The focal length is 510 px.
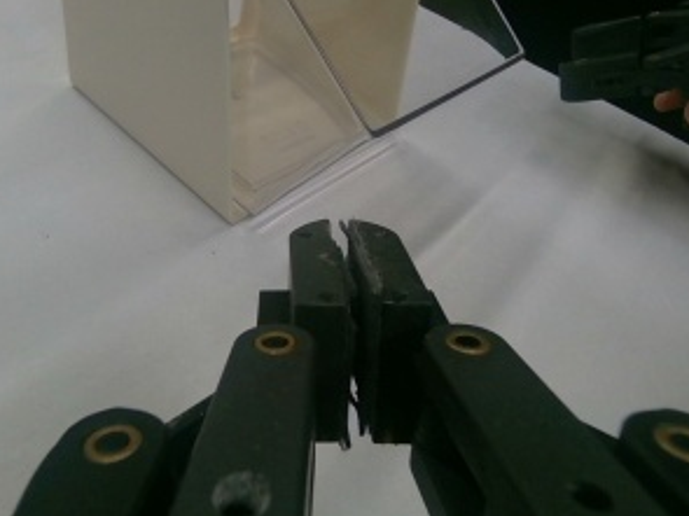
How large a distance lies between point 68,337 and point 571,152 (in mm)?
328

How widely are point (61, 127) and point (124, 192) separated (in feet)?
0.179

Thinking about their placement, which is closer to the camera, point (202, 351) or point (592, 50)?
point (202, 351)

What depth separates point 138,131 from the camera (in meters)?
0.232

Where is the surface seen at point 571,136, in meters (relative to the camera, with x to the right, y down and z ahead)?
(0.158, -0.086, 0.375)

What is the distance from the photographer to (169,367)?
0.563 ft

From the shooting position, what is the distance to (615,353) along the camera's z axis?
243 millimetres

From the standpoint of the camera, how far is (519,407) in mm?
64

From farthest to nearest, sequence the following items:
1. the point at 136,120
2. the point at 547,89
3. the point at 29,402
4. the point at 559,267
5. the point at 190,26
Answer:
the point at 547,89, the point at 559,267, the point at 136,120, the point at 190,26, the point at 29,402

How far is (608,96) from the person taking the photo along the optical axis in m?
0.315

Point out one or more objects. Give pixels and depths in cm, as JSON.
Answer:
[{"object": "box", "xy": [260, 82], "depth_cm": 29.8}]

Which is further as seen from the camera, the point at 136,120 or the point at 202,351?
the point at 136,120

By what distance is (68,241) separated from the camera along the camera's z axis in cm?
19.2

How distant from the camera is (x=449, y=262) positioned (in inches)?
9.85

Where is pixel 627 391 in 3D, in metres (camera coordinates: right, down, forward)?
(0.119, 0.057, 0.230)

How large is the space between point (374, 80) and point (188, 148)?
0.115m

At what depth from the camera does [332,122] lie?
0.964 feet

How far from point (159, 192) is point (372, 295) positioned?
16.9cm
